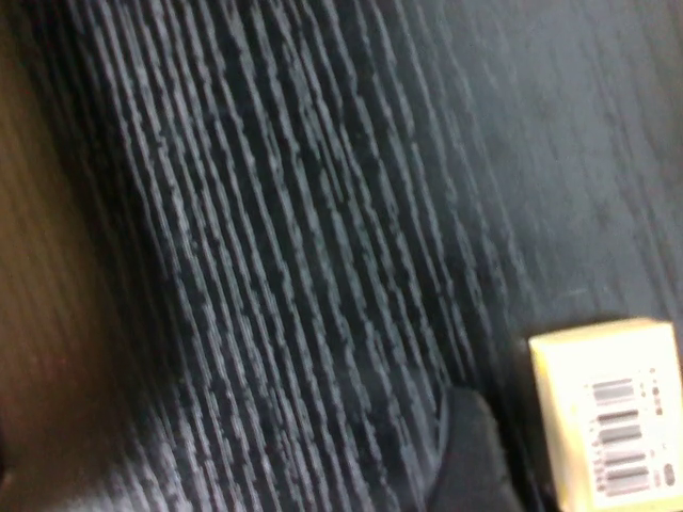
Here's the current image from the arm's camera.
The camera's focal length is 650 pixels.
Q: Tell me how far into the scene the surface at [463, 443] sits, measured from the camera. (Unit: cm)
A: 9.5
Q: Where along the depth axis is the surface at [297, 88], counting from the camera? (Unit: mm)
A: 118
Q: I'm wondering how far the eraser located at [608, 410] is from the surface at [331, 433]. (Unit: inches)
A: 1.9
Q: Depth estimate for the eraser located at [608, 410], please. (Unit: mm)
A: 109
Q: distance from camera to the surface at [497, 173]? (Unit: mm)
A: 119
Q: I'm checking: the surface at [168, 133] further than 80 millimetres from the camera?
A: Yep.
